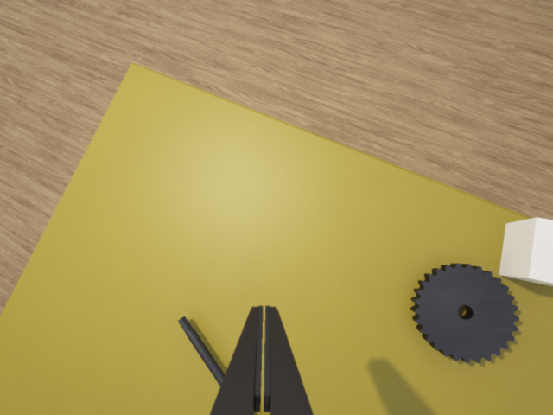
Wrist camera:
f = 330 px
Would the block @ 528,251 remain out ahead of the end effector after it moves 1.3 inches forward? Write 1 for yes and 0 for no. 1
Would the gear @ 479,317 remain out ahead of the end effector after it moves 3 inches forward? Write 1 for yes and 0 for no. 0
Would point 211,275 remain out ahead of the end effector after it moves 10 inches forward? Write 1 for yes and 0 for no. 0
Would point 496,252 remain out ahead of the end effector after it moves 5 inches forward? Write 1 for yes and 0 for no. 0
Would point 341,261 remain out ahead of the end effector after it moves 2 inches forward? Write 1 for yes and 0 for no. 1
In the wrist camera image, what side-to-side and up-down translation aligns the tool tip with the gear @ 479,317? 4.7 inches to the right, 1.9 inches down
